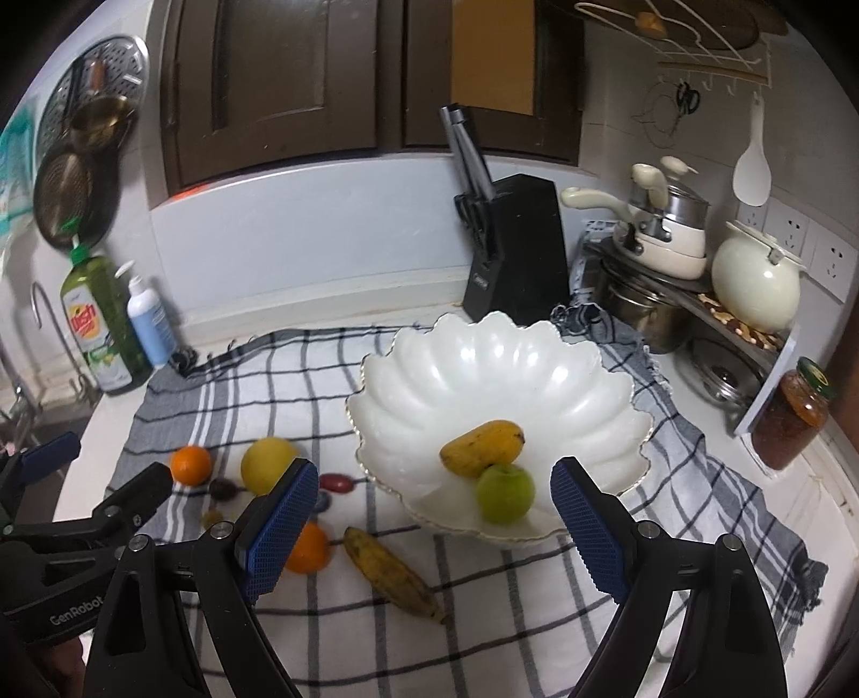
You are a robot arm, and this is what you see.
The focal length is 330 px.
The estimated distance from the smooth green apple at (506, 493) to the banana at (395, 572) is 10.2 centimetres.
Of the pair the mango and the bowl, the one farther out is the bowl.
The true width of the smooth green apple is 4.7 centimetres.
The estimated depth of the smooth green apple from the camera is 23.3 centimetres.
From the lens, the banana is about 20.6 centimetres away.
